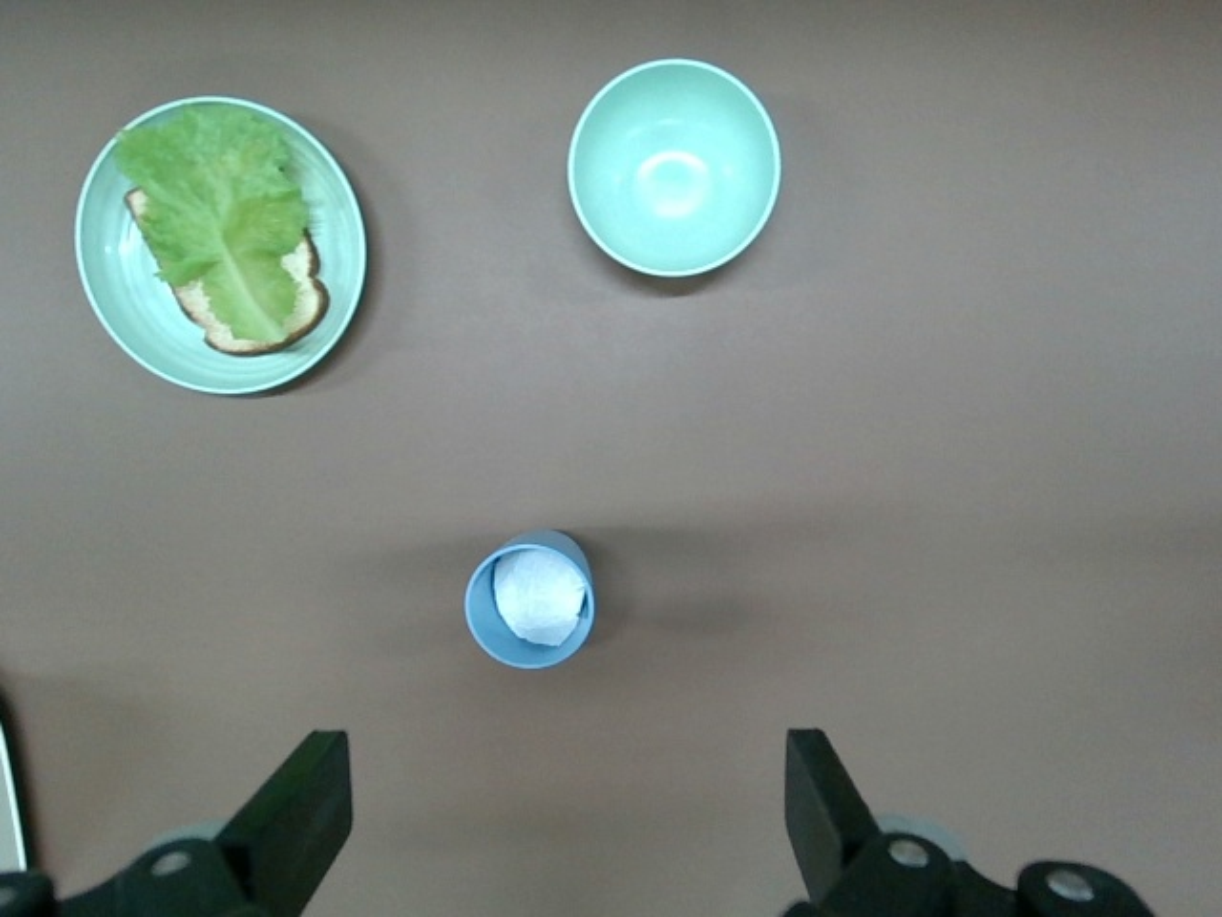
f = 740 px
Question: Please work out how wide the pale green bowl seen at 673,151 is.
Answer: About 0.135 meters.

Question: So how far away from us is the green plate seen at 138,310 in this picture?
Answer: About 0.522 meters.

